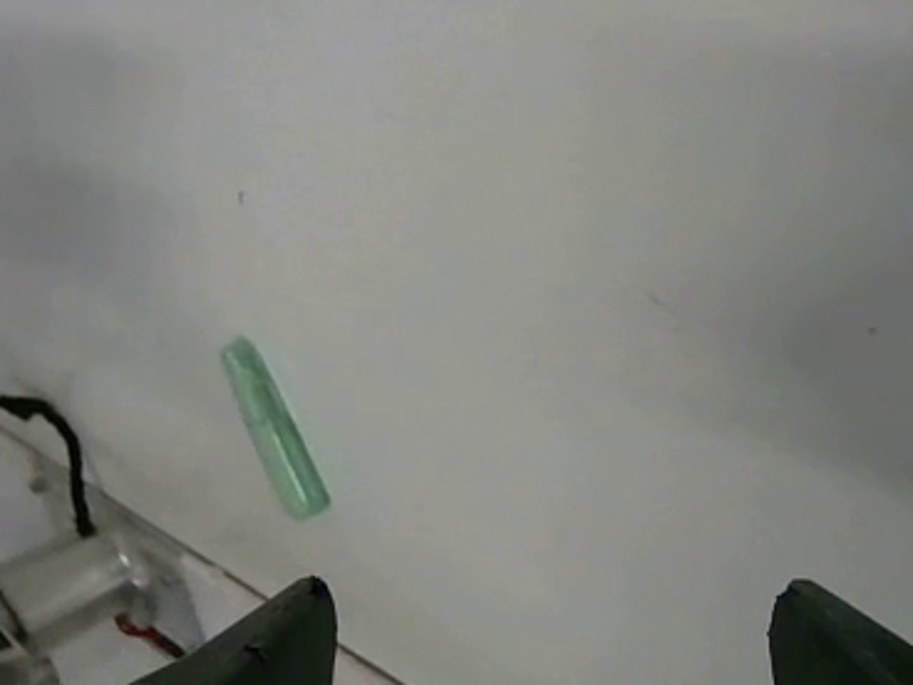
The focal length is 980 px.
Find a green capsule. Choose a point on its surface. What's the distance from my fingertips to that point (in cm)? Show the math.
Where the fingertips would meet: pixel (552, 601), depth ≈ 14.9 cm
Green capsule: pixel (281, 445), depth ≈ 43.4 cm
Forward = object depth - fingertip depth = 43.4 - 14.9 = 28.5 cm
Right of the fingertips ≈ -12.6 cm
Down from the fingertips ≈ -2.7 cm
Distance = √(forward² + right² + down²) = √(28.5² + (-12.6)² + (-2.7)²) = 31.3 cm
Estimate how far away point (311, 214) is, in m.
0.362
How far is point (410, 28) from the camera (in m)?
0.290
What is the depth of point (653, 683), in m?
0.348
